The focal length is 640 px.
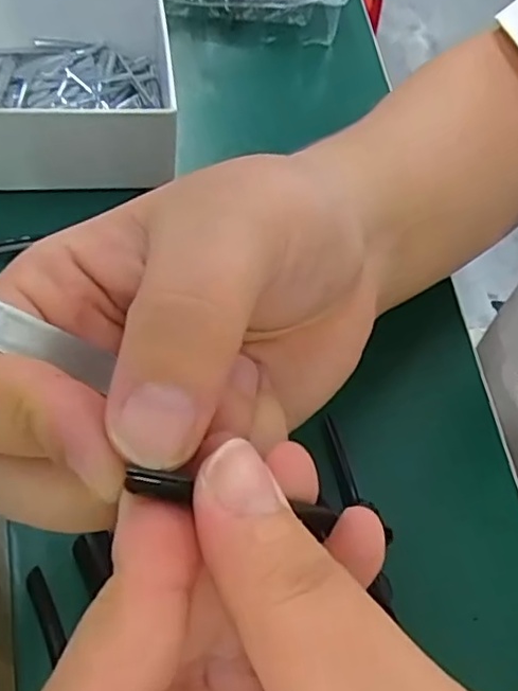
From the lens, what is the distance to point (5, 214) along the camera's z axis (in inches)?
12.09

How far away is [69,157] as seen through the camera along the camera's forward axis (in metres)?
0.293

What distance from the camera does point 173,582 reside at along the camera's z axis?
9.5cm

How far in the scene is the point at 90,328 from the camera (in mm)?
139

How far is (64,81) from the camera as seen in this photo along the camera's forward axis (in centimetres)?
33.4

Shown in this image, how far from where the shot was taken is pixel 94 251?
140 millimetres

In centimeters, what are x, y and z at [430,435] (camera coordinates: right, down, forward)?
(8.2, 4.4, 31.0)

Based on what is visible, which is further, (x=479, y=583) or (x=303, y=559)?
(x=479, y=583)

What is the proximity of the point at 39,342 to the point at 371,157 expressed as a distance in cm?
12.0

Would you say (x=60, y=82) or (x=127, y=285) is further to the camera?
(x=60, y=82)

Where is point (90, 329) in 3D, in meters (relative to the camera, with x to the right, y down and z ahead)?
(-0.037, -0.003, 0.139)

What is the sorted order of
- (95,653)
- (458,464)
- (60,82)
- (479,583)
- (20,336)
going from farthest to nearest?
(60,82), (458,464), (479,583), (20,336), (95,653)

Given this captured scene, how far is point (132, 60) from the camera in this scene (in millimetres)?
352

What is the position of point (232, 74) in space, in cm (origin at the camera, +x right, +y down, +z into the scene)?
(-1.7, -16.5, 40.1)

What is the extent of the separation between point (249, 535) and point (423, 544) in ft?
0.713

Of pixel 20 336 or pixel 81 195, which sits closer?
pixel 20 336

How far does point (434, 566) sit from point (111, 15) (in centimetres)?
31.5

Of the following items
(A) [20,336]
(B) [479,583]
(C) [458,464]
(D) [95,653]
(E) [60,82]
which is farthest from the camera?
(E) [60,82]

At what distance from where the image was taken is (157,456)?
0.102 meters

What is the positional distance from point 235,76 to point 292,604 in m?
0.372

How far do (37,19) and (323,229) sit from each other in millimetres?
269

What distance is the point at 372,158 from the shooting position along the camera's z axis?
0.198m

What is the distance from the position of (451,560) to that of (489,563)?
1.6 cm
